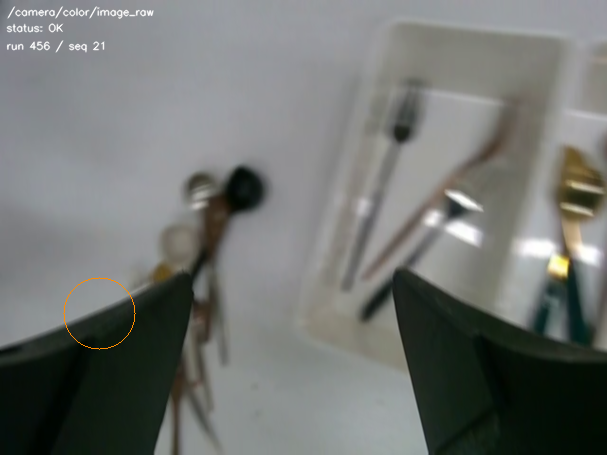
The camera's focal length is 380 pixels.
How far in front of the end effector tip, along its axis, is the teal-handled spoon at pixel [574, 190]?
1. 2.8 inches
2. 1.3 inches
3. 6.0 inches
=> 3
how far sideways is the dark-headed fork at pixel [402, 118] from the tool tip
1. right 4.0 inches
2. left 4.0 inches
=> 1
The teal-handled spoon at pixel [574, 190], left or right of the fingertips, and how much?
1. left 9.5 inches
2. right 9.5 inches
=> 2
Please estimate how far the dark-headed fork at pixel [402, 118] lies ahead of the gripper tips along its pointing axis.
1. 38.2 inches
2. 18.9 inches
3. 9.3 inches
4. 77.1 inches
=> 3
